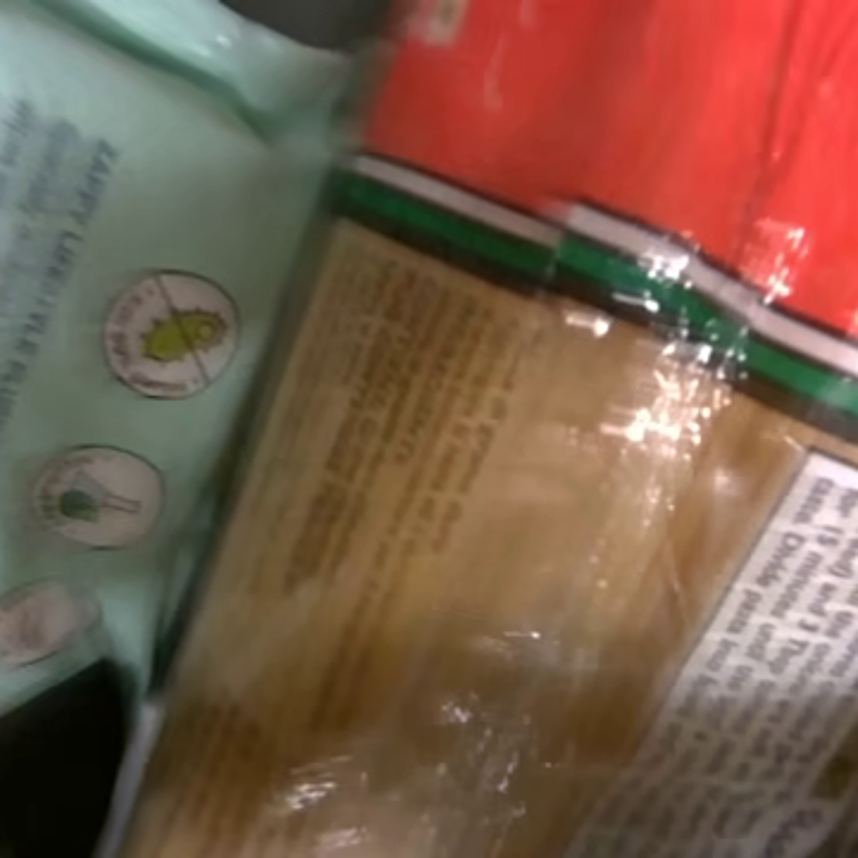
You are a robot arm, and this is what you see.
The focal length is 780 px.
offset from gripper axis to the packet @ (x=20, y=201):
0.04 meters to the left and 0.06 meters up
